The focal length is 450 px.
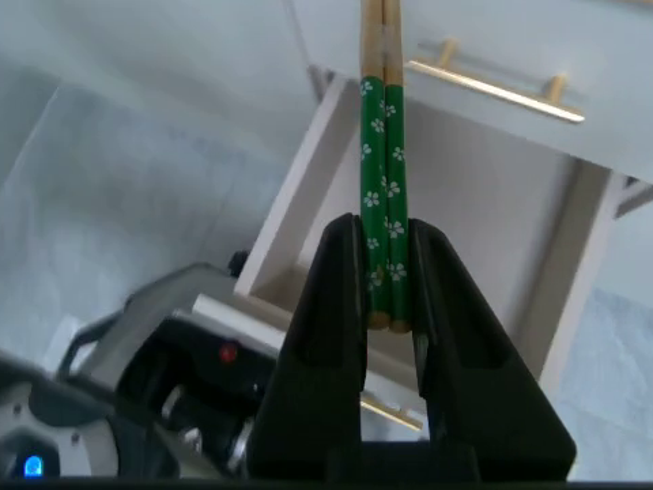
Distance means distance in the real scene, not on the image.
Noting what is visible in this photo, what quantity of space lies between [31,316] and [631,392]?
1.40m

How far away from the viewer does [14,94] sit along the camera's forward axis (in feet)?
3.52

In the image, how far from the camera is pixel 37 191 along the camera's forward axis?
1.17 m

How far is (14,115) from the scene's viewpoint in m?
1.09

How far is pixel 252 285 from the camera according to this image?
50.7 centimetres

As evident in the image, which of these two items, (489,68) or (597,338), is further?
(597,338)

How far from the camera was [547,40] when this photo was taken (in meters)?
0.32

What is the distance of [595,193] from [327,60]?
34.0 cm

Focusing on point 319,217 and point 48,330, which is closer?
point 319,217

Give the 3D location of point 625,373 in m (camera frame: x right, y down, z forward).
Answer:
(0.637, 0.275, 0.909)

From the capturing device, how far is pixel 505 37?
33.2cm

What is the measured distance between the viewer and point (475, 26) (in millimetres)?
334

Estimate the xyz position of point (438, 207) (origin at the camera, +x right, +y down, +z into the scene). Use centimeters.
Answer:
(16.9, -5.6, 65.8)

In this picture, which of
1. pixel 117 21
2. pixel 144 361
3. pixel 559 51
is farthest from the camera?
pixel 144 361

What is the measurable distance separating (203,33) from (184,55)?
3.41 inches

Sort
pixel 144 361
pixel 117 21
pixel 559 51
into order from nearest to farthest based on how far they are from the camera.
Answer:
1. pixel 559 51
2. pixel 117 21
3. pixel 144 361

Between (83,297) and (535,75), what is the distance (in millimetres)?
1106

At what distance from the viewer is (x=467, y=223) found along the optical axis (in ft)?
2.13

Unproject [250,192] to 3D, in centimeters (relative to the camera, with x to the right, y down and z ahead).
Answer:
(-17.8, -12.5, 107.4)

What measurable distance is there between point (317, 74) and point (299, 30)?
87 mm

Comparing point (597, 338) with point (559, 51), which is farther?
point (597, 338)

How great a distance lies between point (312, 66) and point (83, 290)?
2.958 ft

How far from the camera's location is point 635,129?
0.38 metres
